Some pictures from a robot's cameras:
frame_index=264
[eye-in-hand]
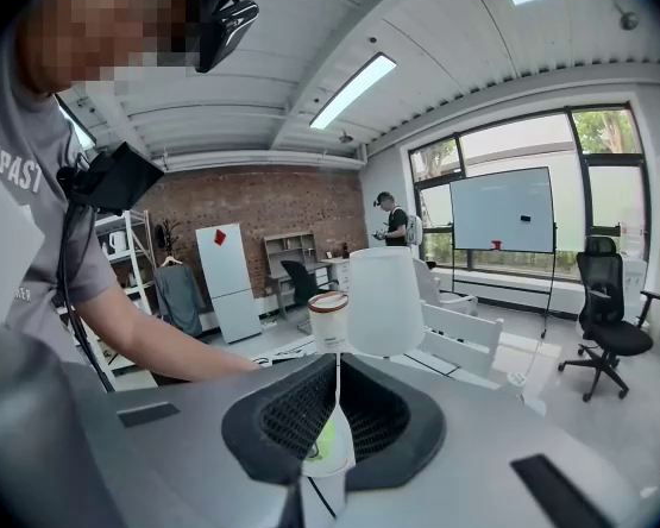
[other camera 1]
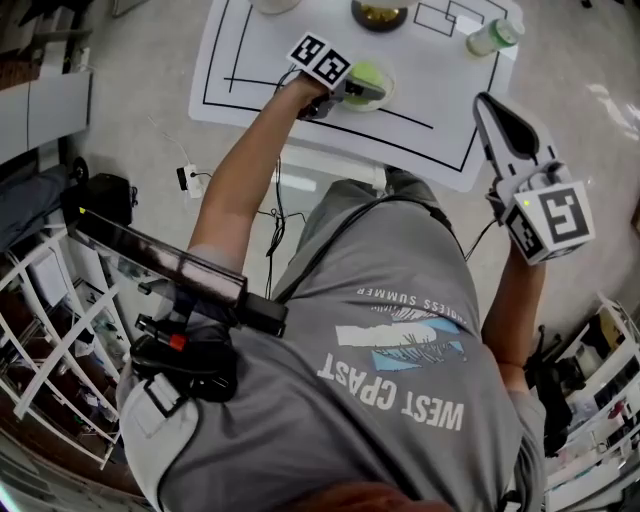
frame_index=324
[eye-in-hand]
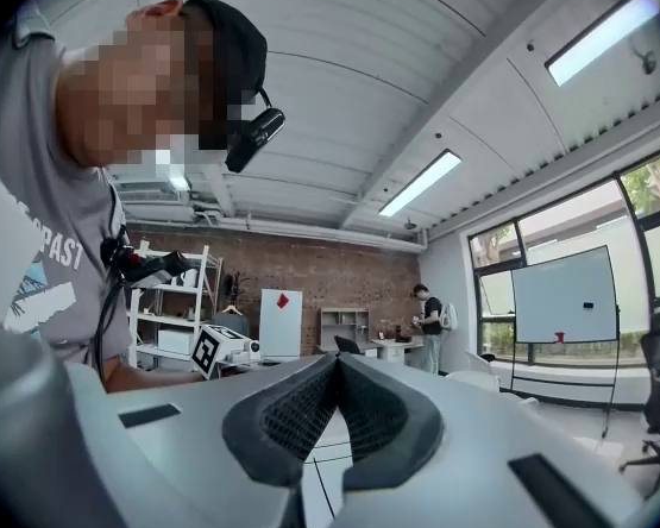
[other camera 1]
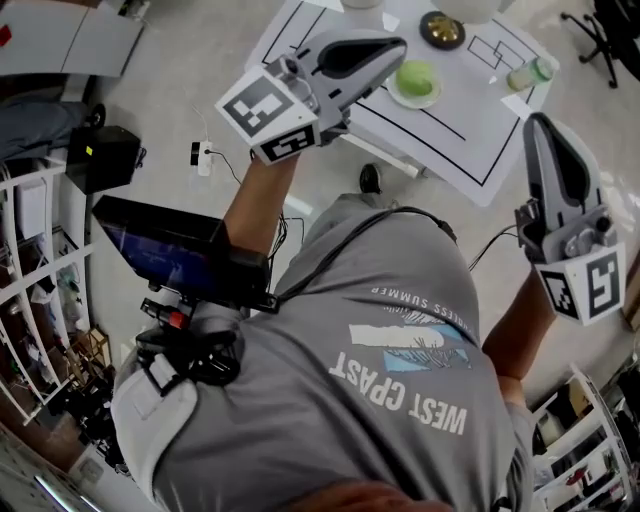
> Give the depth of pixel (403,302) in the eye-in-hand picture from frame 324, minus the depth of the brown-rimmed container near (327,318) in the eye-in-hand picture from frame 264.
2.98 metres
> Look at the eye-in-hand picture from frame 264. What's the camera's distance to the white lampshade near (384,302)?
0.28 metres
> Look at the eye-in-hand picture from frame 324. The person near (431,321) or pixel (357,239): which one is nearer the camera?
the person near (431,321)
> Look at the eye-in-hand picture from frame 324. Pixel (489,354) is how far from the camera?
2.08 metres
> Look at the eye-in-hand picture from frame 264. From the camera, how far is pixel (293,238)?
3.07 metres
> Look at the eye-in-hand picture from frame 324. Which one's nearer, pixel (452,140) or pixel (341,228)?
pixel (452,140)
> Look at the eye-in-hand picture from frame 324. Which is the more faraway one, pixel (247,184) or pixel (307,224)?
pixel (307,224)
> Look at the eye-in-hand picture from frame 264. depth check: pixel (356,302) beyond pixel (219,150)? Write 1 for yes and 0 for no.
0
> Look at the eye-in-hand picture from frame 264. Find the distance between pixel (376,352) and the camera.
0.28 metres
